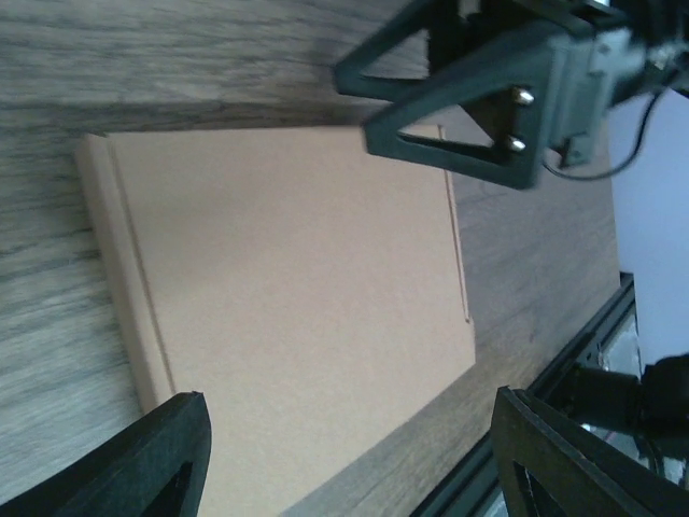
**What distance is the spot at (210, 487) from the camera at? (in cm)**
16.0 cm

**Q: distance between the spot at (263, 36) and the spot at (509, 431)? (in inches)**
8.5 in

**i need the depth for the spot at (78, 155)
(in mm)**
153 mm

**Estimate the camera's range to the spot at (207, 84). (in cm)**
19.6 cm

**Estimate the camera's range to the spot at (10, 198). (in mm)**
146 mm

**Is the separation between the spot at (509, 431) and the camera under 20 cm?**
yep

